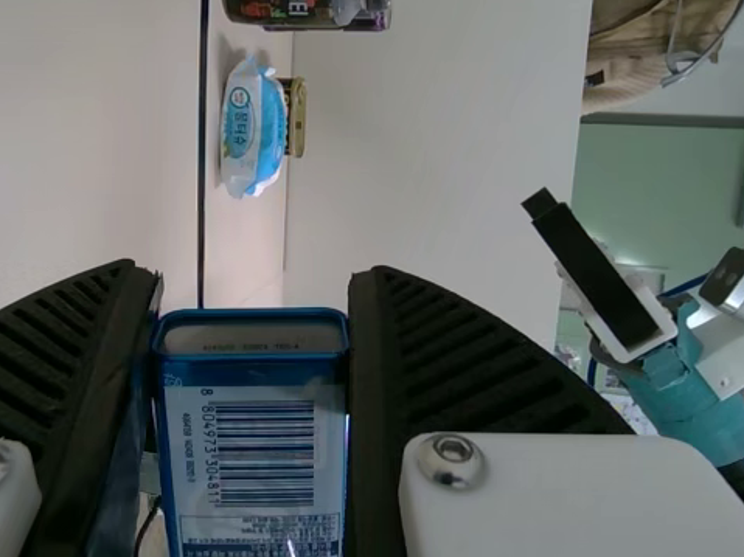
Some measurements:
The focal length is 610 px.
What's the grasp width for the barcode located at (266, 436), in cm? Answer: 1.8 centimeters
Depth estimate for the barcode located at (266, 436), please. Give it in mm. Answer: 112 millimeters
